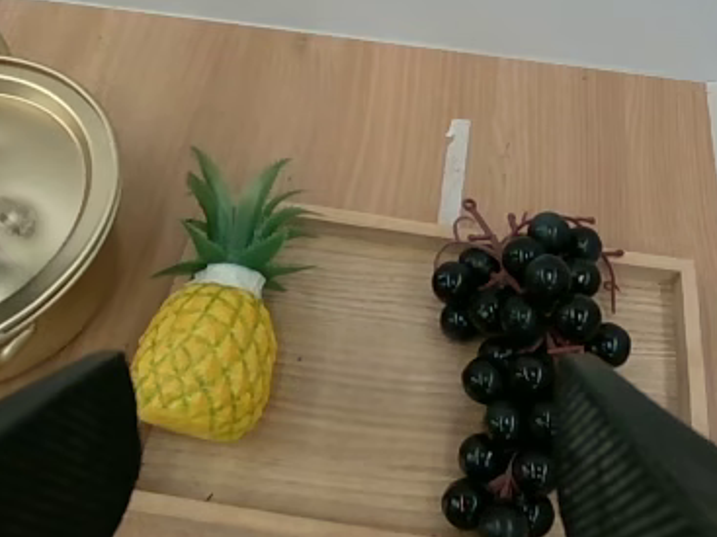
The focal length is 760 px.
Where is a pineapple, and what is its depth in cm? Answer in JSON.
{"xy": [202, 370], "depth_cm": 30.5}
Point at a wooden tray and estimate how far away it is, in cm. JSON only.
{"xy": [344, 465], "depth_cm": 34.2}
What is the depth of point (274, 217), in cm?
35.8
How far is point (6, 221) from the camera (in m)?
0.332
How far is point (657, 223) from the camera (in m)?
0.434
